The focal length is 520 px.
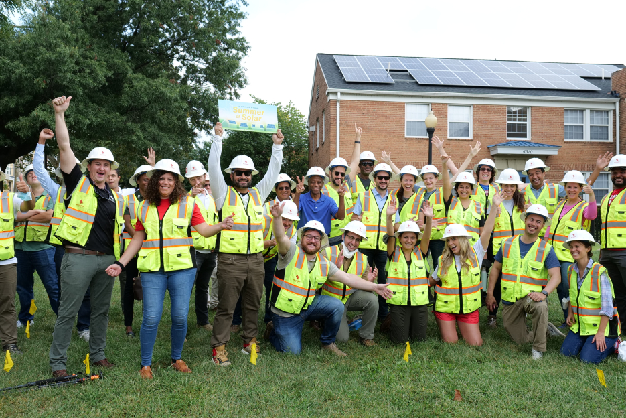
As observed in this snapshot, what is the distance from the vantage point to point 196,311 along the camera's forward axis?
6.99 metres

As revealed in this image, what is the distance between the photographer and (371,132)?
2167 centimetres

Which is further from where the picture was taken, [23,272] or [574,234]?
[23,272]

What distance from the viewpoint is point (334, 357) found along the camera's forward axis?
5.66 metres

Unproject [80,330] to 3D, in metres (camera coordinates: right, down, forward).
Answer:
(-2.97, 1.54, 6.59)

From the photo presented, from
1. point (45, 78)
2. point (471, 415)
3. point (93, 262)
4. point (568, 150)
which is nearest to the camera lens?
point (471, 415)

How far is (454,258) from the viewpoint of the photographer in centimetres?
627

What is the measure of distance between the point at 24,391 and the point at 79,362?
2.85ft

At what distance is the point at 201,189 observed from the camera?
6.10 m

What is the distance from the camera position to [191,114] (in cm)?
2191

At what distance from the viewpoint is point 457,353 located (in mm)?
5721

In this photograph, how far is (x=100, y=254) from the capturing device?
200 inches

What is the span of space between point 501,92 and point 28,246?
2021 cm

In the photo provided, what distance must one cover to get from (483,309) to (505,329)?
4.15 ft

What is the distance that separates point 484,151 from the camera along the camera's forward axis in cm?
2187

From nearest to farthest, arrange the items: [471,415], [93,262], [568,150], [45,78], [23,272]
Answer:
[471,415] < [93,262] < [23,272] < [45,78] < [568,150]

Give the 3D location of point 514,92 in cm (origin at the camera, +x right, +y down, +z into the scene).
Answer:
(871, -503, 2228)

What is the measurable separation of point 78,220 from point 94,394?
1578 mm

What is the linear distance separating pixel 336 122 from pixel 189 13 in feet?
24.2

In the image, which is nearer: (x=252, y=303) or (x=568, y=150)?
(x=252, y=303)

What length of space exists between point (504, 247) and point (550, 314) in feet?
6.44

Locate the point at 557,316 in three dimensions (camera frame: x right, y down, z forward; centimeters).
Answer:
(359, 157, 758)

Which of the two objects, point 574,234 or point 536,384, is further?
point 574,234
